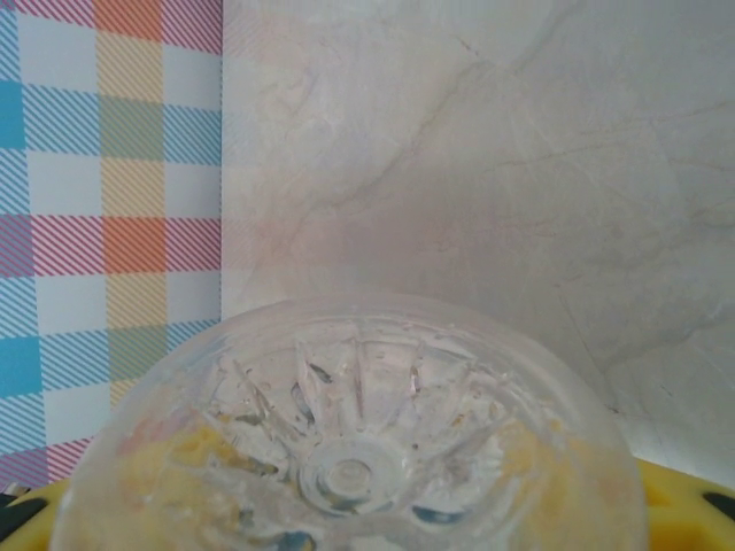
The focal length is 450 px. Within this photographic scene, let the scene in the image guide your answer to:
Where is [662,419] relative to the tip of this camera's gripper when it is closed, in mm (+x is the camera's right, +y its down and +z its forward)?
(113, 20, 78)

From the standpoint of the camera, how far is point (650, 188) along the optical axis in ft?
0.56

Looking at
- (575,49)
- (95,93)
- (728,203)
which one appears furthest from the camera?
(95,93)

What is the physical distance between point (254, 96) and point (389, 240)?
0.33 m

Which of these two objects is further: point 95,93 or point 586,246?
point 95,93

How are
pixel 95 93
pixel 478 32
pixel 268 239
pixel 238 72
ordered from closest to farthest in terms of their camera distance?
1. pixel 478 32
2. pixel 268 239
3. pixel 238 72
4. pixel 95 93

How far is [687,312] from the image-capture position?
0.533 ft

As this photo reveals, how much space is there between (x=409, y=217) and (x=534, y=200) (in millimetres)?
97

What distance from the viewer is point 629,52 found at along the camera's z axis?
6.91 inches

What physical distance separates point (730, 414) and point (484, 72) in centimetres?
18.8

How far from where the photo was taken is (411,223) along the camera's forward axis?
11.73 inches

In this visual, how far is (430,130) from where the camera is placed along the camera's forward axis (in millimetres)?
278

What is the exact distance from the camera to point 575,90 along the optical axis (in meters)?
0.20

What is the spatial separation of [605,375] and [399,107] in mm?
209

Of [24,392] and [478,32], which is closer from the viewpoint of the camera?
[478,32]

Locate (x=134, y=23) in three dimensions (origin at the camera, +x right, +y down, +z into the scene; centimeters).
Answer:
(-33.0, -36.9, 65.0)

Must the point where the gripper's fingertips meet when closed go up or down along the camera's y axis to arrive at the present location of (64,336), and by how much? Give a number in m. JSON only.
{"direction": "down", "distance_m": 0.054}

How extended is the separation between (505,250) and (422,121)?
106 mm

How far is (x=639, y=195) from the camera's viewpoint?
0.17m

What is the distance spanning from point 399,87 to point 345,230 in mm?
119

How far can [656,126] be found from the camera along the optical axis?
16.9 centimetres

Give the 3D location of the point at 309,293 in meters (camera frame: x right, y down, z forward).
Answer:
(-0.051, 0.016, 0.438)

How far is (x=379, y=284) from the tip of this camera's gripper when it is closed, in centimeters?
24.3

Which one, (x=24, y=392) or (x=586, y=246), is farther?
(x=24, y=392)

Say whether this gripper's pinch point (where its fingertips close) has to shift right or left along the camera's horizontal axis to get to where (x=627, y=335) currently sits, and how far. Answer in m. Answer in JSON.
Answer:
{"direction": "right", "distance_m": 0.106}

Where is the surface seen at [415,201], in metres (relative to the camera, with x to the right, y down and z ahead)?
(0.034, -0.049, 0.293)

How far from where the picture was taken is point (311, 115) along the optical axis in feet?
1.36
